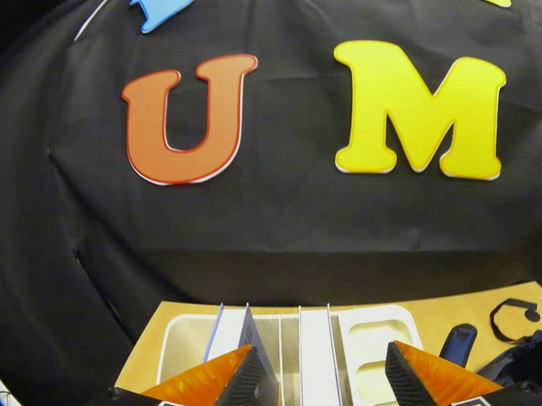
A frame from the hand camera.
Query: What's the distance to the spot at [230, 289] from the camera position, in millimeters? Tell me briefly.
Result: The spot at [230, 289] appears at a camera distance of 549 millimeters.
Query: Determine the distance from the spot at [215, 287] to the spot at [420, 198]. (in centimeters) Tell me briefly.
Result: The real-world distance between the spot at [215, 287] and the spot at [420, 198] is approximately 47.9 centimeters.
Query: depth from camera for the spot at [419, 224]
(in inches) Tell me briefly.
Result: The spot at [419, 224] appears at a camera distance of 15.9 inches.
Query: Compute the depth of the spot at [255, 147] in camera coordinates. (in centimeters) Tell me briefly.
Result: The camera is separated from the spot at [255, 147] by 40.8 centimeters.
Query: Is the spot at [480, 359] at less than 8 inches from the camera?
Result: no
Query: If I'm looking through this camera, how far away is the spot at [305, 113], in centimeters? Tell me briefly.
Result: The spot at [305, 113] appears at a camera distance of 37.7 centimeters.
